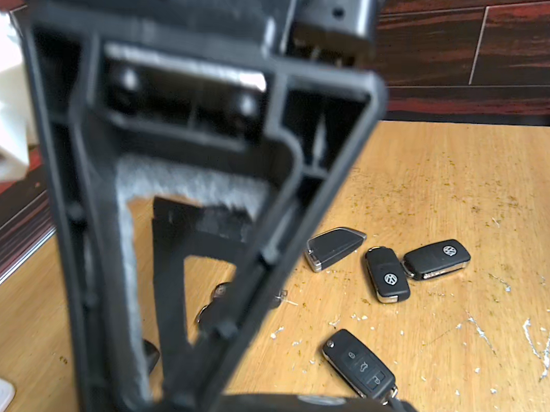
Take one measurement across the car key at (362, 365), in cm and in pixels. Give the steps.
Real size ≈ 3.4 cm
Edge pixels: (346, 381), (374, 354)
Apparent size = √((374 - 346)² + (381 - 354)²) = 39 px
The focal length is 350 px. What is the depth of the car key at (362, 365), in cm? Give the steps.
Depth = focal length · real size / apparent size = 350 · 3.4 / 39 = 30.5 cm
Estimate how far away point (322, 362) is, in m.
0.328
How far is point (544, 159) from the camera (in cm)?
46.9
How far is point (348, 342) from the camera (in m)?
0.319
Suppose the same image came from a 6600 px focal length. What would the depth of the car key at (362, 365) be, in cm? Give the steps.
Depth = focal length · real size / apparent size = 6600 · 3.4 / 39 = 575.4 cm
